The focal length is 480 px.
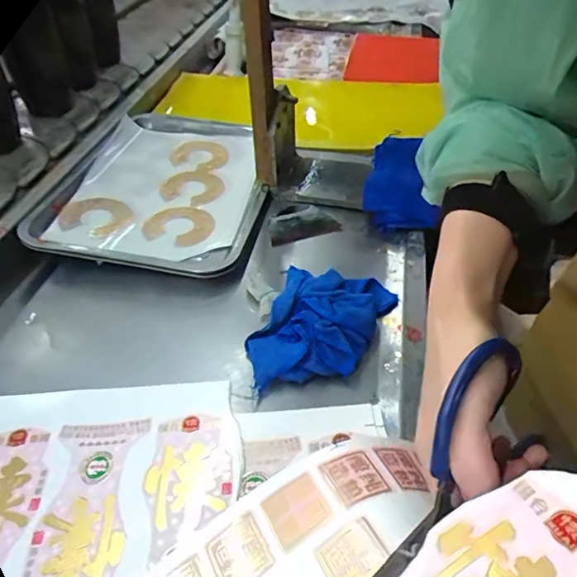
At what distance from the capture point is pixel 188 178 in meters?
0.667

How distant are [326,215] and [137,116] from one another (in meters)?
0.380

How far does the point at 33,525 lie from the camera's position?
1.124ft

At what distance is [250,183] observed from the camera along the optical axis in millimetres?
669

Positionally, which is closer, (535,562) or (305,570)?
(535,562)

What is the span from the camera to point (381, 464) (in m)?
0.315

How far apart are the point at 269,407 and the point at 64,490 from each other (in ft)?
0.553

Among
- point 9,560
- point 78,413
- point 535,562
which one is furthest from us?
point 78,413

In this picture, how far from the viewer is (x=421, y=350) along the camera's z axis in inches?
17.69

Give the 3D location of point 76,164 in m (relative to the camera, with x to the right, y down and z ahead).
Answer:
(-0.280, -0.163, 0.630)

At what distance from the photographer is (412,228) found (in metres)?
0.580

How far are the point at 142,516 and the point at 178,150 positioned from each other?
53.1 centimetres

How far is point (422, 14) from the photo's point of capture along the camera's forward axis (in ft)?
4.281

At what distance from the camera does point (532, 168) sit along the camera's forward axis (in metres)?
0.312

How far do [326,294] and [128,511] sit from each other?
254 millimetres

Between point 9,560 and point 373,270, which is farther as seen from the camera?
point 373,270

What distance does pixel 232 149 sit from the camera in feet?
2.415

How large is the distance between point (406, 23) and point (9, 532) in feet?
4.458

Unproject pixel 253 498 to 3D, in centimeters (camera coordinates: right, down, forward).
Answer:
(-2.2, 13.3, 30.4)

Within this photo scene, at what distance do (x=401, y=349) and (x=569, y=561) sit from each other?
24.8 cm

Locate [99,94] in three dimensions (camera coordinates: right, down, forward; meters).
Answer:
(-0.326, -0.335, 0.823)

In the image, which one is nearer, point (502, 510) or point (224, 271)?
point (502, 510)

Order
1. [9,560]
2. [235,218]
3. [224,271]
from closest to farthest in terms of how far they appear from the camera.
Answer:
1. [9,560]
2. [224,271]
3. [235,218]
